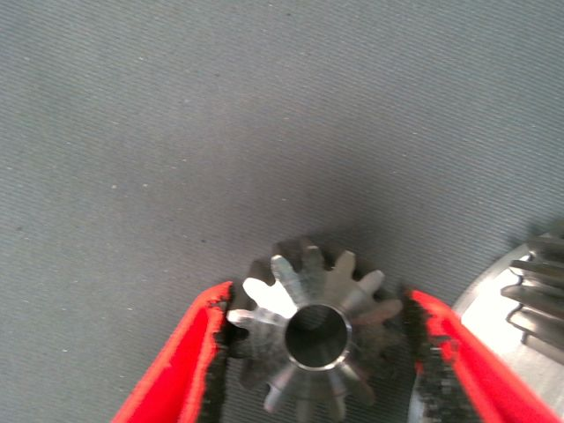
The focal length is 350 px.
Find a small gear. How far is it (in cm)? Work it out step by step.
Pixel: (337, 313)
Endpoints: (281, 405), (343, 252)
Size in the image = √((343 - 281)² + (405 - 252)²) = 165 px
True size ≈ 3.7 cm
Depth = focal length × true size / size in the image = 350 × 3.7 / 165 = 7.8 cm
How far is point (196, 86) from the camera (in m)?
0.10
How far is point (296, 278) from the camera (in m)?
0.08
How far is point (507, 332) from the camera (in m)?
0.10
